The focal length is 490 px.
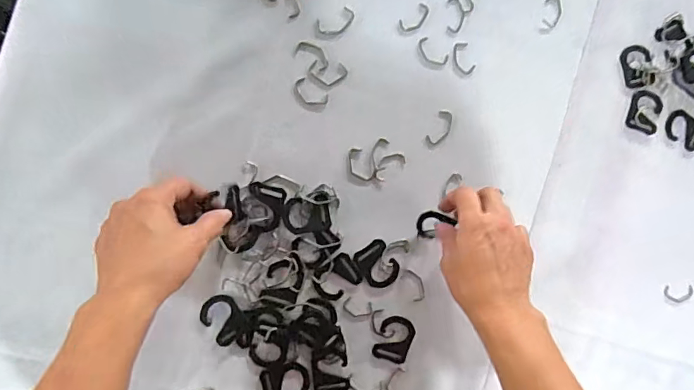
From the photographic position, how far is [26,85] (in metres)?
0.440

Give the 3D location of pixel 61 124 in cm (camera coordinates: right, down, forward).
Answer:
(-24.7, -6.1, 43.9)

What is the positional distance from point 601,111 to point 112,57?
0.478 metres

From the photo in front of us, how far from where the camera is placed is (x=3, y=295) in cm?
43.4

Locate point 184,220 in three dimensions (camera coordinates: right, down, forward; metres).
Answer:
(-0.127, 0.020, 0.388)

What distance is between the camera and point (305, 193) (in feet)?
1.509

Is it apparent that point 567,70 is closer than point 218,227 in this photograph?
No

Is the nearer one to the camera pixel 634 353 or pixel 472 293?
pixel 472 293

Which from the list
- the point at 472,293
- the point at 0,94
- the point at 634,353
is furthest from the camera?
the point at 634,353

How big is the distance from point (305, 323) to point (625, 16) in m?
0.459

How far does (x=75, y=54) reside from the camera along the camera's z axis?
44.2 cm

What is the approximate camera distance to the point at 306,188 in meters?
0.461

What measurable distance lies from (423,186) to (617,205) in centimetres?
21.3

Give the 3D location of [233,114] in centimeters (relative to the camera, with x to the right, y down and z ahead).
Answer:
(-10.4, -7.4, 45.8)

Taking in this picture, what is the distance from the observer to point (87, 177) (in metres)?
0.444

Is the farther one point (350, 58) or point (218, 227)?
point (350, 58)

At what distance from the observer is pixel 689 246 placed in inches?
20.23

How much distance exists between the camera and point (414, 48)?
478 mm

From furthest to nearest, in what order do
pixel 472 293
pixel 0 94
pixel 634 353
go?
pixel 634 353 → pixel 0 94 → pixel 472 293

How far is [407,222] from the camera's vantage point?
18.67 inches

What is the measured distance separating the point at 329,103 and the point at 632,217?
341 mm

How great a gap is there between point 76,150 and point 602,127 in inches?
20.04

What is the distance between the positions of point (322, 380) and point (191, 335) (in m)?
0.128
